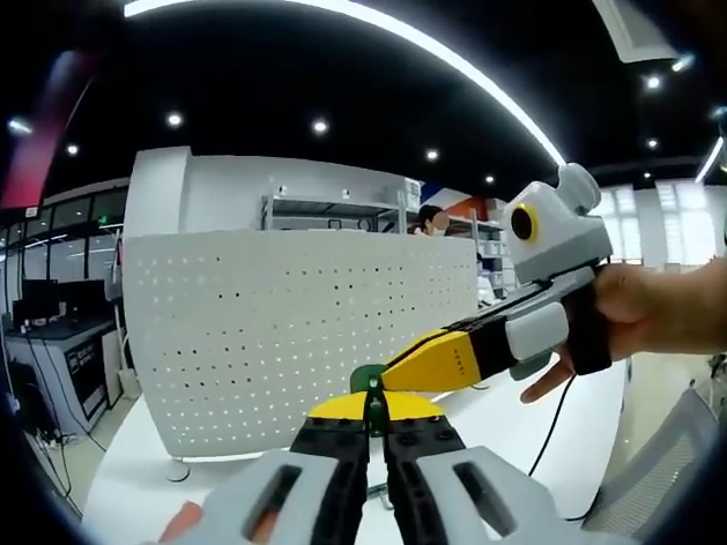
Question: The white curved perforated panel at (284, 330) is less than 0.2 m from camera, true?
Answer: nope

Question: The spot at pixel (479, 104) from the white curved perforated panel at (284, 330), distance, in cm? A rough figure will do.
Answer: 319 cm

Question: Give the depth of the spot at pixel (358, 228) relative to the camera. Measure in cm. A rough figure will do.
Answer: 324 cm

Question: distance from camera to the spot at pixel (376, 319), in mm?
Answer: 417 mm

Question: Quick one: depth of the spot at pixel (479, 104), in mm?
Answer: 2190 mm

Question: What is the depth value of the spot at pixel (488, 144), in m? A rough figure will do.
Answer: 3.06 m

